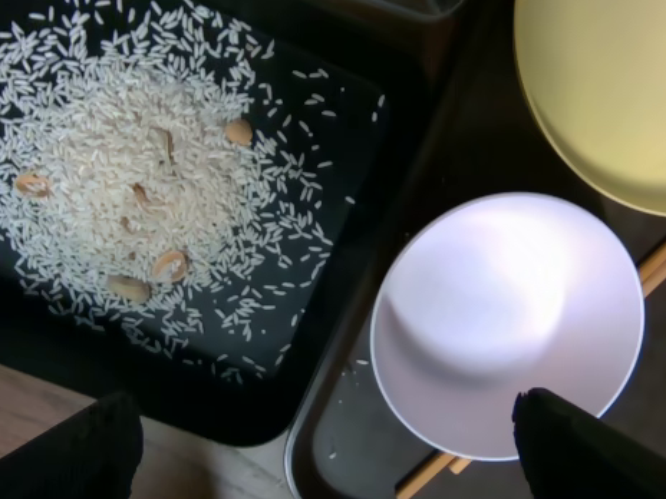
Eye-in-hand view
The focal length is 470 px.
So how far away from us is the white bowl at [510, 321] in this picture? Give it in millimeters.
247 mm
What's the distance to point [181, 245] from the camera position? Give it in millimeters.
226 mm
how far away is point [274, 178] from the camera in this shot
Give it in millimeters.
227 mm
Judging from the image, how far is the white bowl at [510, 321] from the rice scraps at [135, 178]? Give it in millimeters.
200 mm
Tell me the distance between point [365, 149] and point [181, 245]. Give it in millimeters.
101 mm
